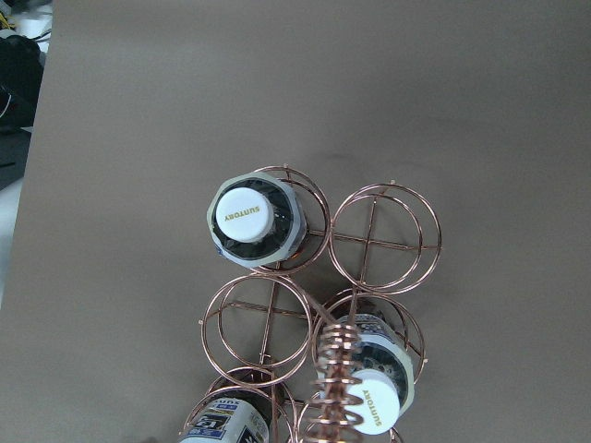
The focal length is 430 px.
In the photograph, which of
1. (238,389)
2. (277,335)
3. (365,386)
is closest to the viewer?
(365,386)

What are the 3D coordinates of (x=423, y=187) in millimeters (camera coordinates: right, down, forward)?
(134, -38, 451)

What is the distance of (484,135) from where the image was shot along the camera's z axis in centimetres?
45.1

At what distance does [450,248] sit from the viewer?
445mm

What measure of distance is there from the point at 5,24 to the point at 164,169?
0.35 m

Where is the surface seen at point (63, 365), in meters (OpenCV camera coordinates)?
(-0.248, 0.150, 0.456)

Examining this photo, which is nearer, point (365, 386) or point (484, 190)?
point (365, 386)

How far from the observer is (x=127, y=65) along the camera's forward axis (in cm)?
47.3

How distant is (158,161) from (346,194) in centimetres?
20.6

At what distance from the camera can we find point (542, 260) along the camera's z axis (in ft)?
1.44

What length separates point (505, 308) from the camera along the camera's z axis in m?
0.44

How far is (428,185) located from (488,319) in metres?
0.15

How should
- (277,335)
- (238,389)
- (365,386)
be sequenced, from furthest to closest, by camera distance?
(277,335) → (238,389) → (365,386)

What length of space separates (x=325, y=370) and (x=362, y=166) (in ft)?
0.80

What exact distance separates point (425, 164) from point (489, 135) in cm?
7.4

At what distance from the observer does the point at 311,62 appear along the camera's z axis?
46.4 cm

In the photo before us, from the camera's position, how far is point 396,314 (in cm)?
44.5

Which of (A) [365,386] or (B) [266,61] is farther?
(B) [266,61]

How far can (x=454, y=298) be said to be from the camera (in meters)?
0.44

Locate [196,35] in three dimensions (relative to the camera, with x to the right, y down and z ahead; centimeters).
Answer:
(-11.0, -20.7, 47.2)

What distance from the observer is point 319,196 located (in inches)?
17.86

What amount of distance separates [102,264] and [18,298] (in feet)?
0.33

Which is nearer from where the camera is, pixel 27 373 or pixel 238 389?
pixel 238 389
